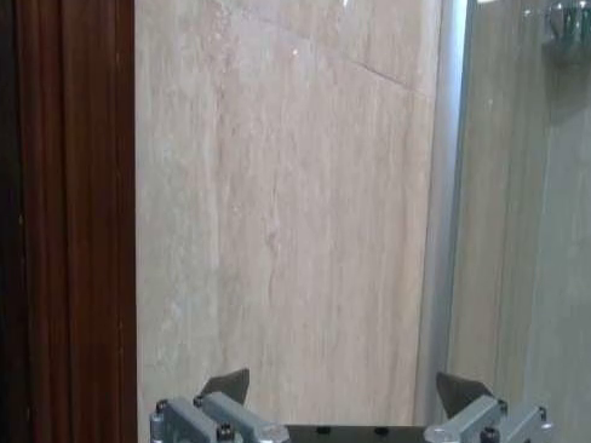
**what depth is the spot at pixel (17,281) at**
27 cm.

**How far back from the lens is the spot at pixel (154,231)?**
33 cm.

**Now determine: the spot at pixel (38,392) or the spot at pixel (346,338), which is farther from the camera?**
The spot at pixel (346,338).

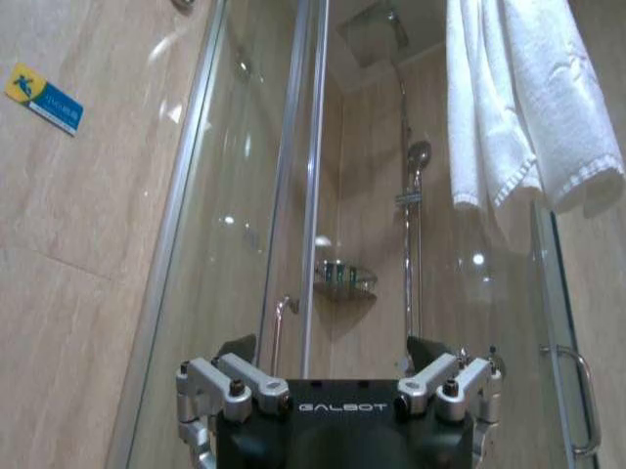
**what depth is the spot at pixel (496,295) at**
104 cm.

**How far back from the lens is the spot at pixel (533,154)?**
50 cm.

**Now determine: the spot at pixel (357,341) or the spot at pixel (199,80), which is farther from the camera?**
The spot at pixel (357,341).

